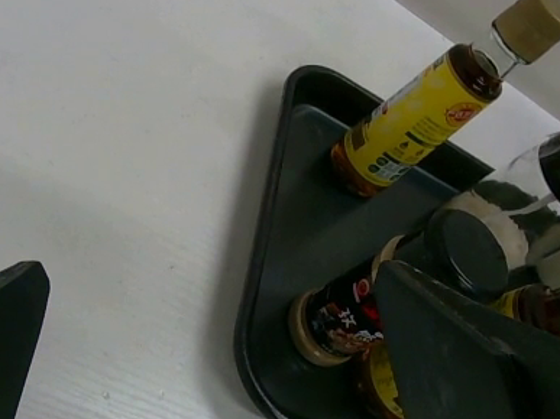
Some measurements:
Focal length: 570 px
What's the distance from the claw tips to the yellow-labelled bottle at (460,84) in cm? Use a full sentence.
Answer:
Measured at the fingertips, my distance to the yellow-labelled bottle at (460,84) is 20.8 cm.
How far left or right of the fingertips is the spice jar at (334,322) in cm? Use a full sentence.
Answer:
The side offset from the fingertips to the spice jar at (334,322) works out to 5.6 cm to the right.
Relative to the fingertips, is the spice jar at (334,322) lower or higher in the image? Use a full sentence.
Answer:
The spice jar at (334,322) is lower in the image.
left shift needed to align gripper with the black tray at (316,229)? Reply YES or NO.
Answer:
NO.
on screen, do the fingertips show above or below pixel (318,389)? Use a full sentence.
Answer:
In the camera image, the fingertips are above pixel (318,389).
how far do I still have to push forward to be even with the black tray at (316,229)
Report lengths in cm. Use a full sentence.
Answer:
In the gripper's forward direction, the gap from the tips to the black tray at (316,229) measures 12.5 cm.
